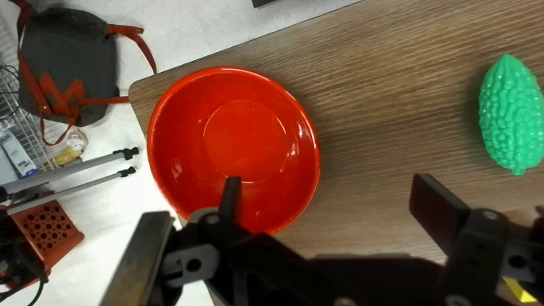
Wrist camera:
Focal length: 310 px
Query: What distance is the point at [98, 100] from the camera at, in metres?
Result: 1.003 metres
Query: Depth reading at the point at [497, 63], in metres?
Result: 0.230 metres
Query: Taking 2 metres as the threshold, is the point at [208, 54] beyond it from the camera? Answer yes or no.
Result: No
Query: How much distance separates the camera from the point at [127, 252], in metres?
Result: 0.093 metres
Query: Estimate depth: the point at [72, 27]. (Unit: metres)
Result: 0.948 metres
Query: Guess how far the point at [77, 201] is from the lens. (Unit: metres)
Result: 1.242 metres
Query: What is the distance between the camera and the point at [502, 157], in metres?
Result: 0.239 metres
